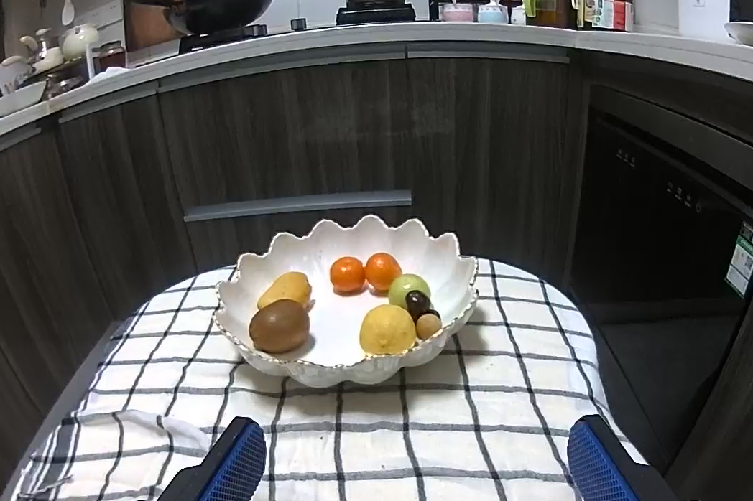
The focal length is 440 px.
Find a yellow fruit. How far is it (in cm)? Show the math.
Position in the image: (386, 327)
Edges: (360, 329), (414, 329)
Apparent span = 414 - 360 = 54 px
Actual span ~ 5.2 cm
Distance = focal length * actual span / apparent span = 440 * 5.2 / 54 = 42.4 cm
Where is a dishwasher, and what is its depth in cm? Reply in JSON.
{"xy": [678, 201], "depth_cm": 57.7}
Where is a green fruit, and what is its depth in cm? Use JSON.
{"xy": [410, 282], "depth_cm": 48.7}
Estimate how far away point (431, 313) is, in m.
0.463
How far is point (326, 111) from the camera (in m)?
0.908
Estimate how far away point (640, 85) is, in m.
0.627
